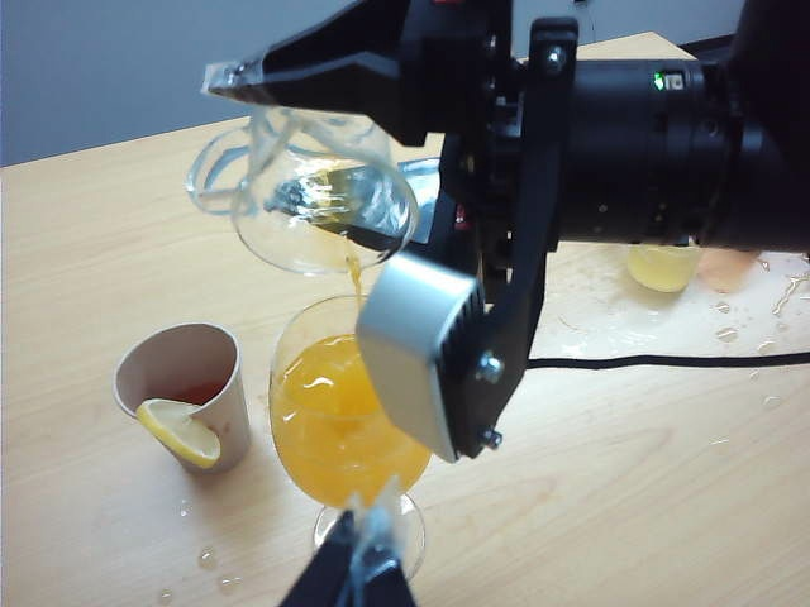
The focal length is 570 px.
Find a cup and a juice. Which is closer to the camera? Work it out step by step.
Cup: at (186, 363), depth ≈ 40.1 cm
Juice: at (338, 445), depth ≈ 22.8 cm
Depths: 22.8 < 40.1
Closer: juice
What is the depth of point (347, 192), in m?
0.18
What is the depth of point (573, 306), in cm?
52.0
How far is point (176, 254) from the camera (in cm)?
56.0
